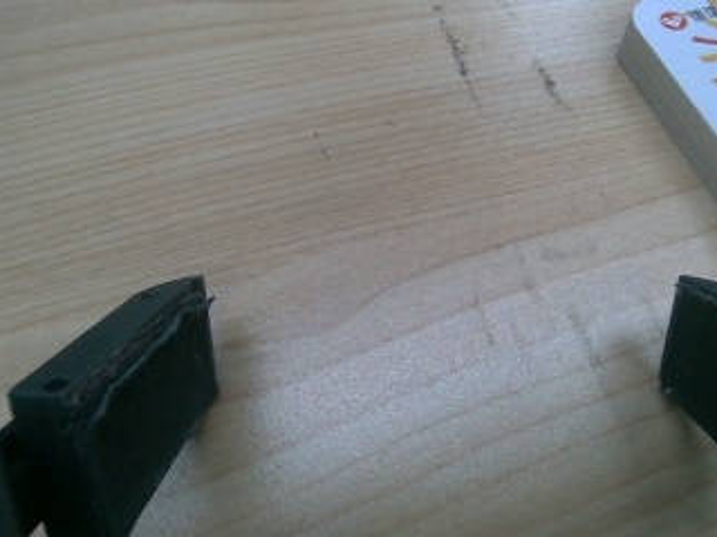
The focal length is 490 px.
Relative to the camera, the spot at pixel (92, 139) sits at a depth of 129 millimetres.
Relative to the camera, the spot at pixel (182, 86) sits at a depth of 135 millimetres.
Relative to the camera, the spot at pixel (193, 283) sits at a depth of 82 millimetres.
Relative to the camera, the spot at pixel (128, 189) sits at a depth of 122 millimetres.
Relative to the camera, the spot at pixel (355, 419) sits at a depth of 96 millimetres.
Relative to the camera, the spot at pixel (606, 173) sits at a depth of 116 millimetres.
